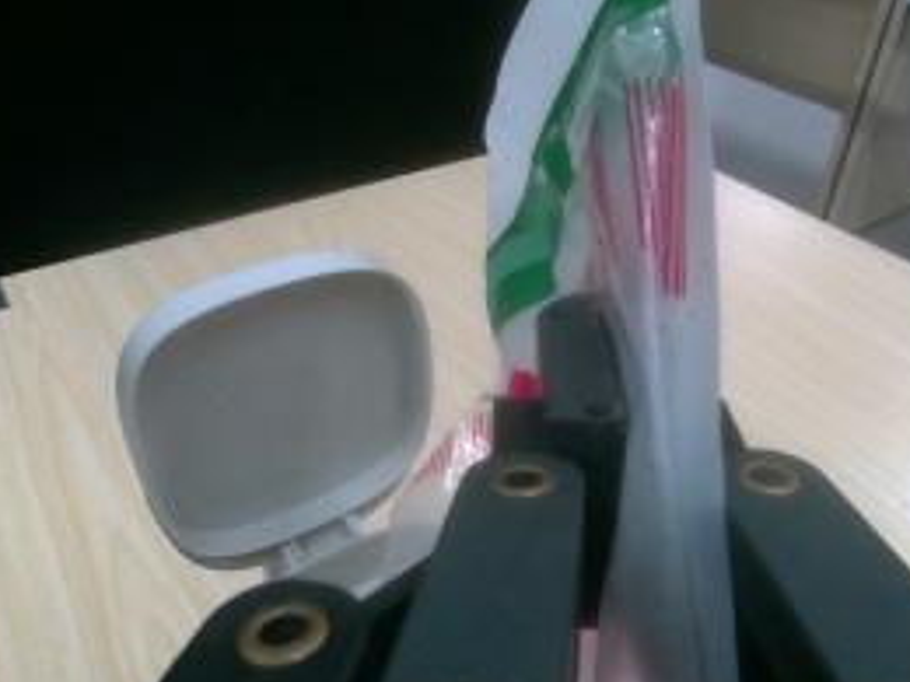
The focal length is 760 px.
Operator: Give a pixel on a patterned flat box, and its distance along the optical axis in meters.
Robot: not visible
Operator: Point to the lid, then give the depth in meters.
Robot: column 267, row 407, 0.182 m
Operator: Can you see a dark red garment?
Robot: no
